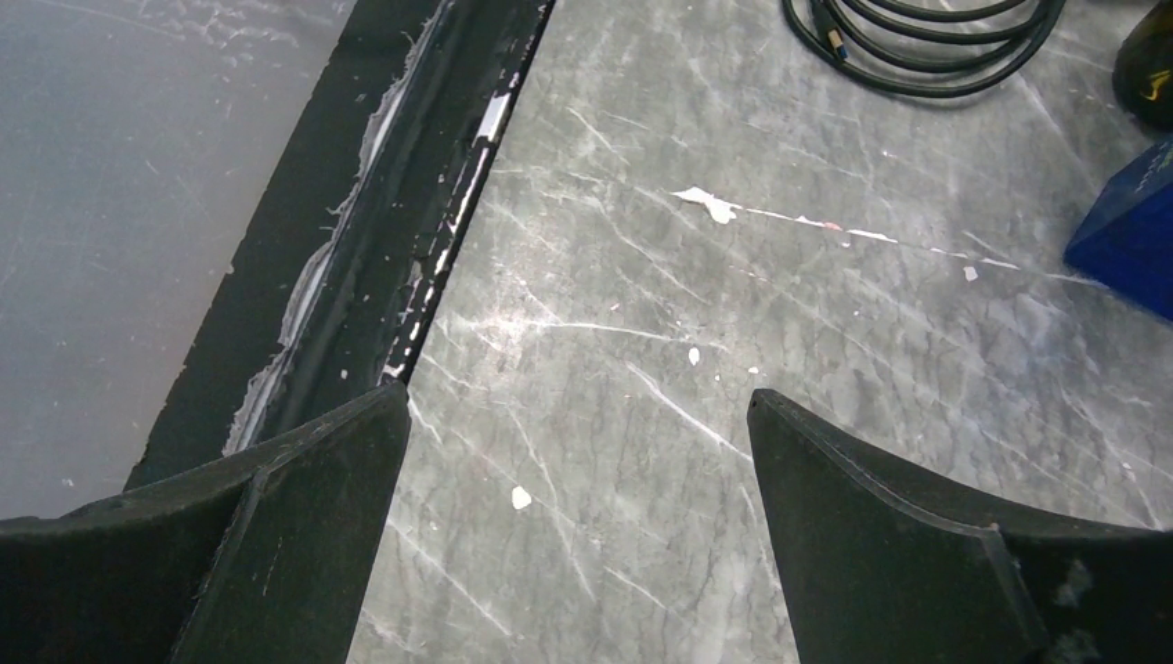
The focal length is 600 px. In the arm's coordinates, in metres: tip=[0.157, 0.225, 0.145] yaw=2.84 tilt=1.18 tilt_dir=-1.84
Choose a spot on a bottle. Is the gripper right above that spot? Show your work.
Bottle: at (1141, 75)
Going straight down, the gripper lands at: (610, 460)
Gap right in the image: about 0.268 m
Gap up in the image: about 0.186 m
Image right, in the arm's axes = (cos(yaw), sin(yaw)) = (cos(2.84), sin(2.84)) = (-0.955, 0.297)
Image up, in the arm's axes = (-sin(yaw), cos(yaw)) = (-0.297, -0.955)
Move = gap right * image right + gap up * image up = 0.268 * (-0.955, 0.297) + 0.186 * (-0.297, -0.955) = (-0.311, -0.098) m
New position = tip + move = (0.157, 0.225) + (-0.311, -0.098) = (-0.154, 0.127) m
Distance to move = sqrt((-0.311)^2 + (-0.098)^2) = 0.326 m
Lined up (within 0.02 m)? 0.326 >= 0.02, so no
